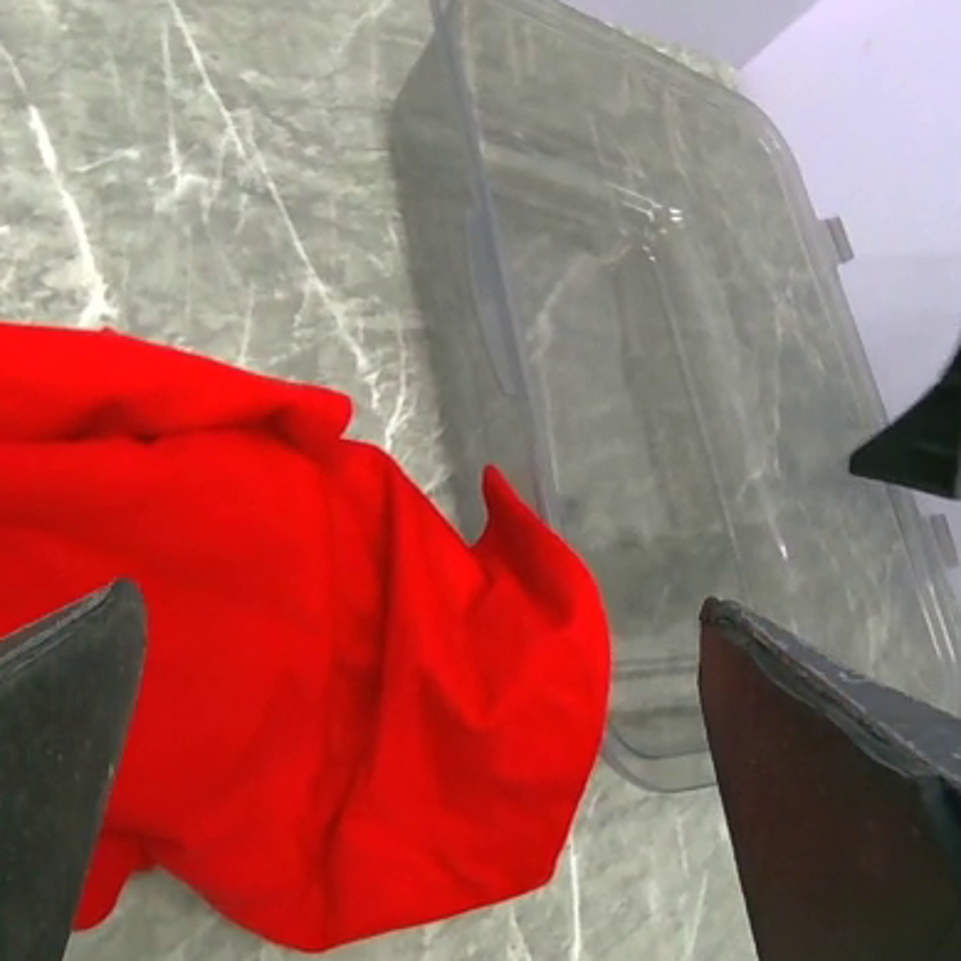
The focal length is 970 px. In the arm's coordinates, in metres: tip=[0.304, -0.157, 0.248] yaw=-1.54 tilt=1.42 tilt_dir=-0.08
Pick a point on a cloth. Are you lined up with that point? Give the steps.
Cloth: at (369, 727)
Going straight down, the gripper lands at: (20, 829)
Gap right in the image ~ 0.107 m
Gap up in the image ~ 0.045 m
Image right, in the arm's axes = (cos(yaw), sin(yaw)) = (cos(-1.54), sin(-1.54)) = (0.031, -1.000)
Image up, in the arm's axes = (-sin(yaw), cos(yaw)) = (1.000, 0.031)
Move = gap right * image right + gap up * image up = 0.107 * (0.031, -1.000) + 0.045 * (1.000, 0.031) = (0.048, -0.106) m
Goal = tip + move = (0.304, -0.157) + (0.048, -0.106) = (0.352, -0.263) m
Length of the move = sqrt(0.048**2 + (-0.106)**2) = 0.116 m
Lined up (within 0.02 m)? 0.116 >= 0.02, so no
